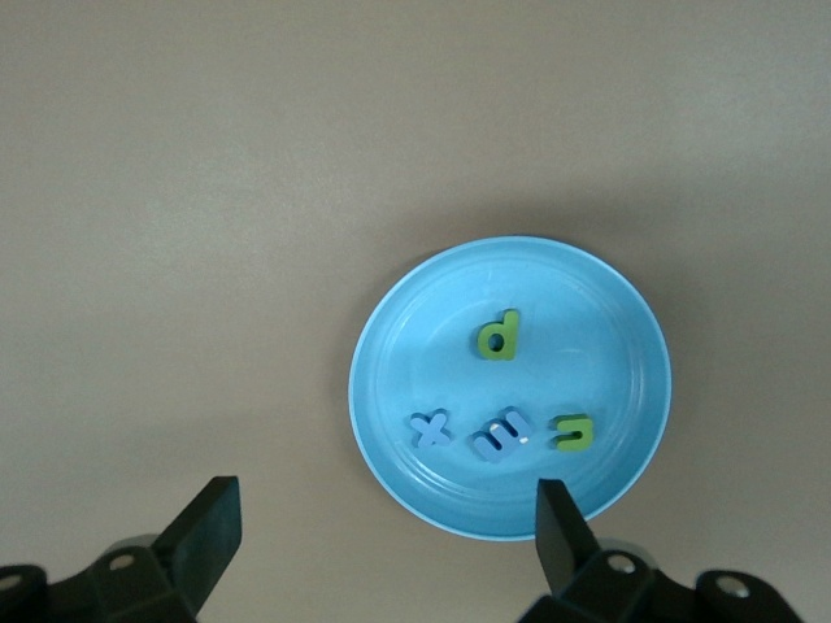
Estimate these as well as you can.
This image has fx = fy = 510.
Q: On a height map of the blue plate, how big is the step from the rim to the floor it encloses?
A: 2.3 cm.
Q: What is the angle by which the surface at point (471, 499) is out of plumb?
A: 61 degrees.
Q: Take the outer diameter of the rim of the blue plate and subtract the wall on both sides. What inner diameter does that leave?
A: 19.0 cm.
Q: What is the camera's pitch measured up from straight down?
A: 11 degrees.
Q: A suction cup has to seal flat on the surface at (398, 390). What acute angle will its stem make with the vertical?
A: 11 degrees.
